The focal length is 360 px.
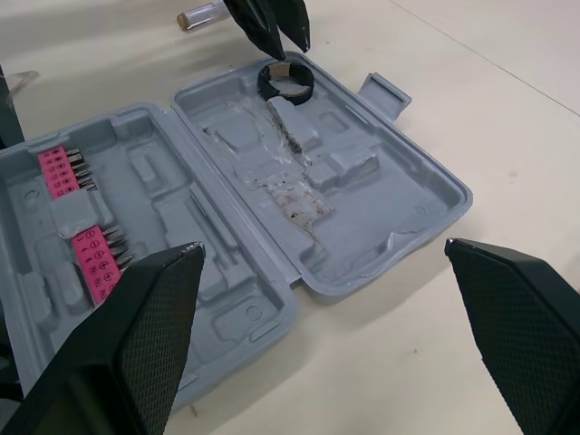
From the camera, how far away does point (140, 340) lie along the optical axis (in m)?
0.064

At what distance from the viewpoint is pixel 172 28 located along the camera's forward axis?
0.363 metres

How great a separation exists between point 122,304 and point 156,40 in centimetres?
35.6

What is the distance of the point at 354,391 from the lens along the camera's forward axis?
0.560ft

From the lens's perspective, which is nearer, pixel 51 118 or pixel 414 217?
pixel 414 217

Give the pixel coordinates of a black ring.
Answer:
[285, 81]

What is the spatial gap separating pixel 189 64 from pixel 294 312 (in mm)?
259

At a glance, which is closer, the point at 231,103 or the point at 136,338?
the point at 136,338

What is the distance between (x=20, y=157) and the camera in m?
0.230

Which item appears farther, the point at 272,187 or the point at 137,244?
the point at 272,187

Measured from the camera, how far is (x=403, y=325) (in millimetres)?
189

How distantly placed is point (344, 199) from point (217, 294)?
9.9cm

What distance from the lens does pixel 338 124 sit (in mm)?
266

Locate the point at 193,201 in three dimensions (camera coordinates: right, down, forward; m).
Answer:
(-0.061, -0.010, 0.218)

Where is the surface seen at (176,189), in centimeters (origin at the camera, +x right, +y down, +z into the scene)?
(-7.4, -1.8, 22.7)

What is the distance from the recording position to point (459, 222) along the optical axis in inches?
9.05

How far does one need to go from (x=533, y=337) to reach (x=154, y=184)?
217mm

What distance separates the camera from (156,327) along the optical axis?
0.070 metres
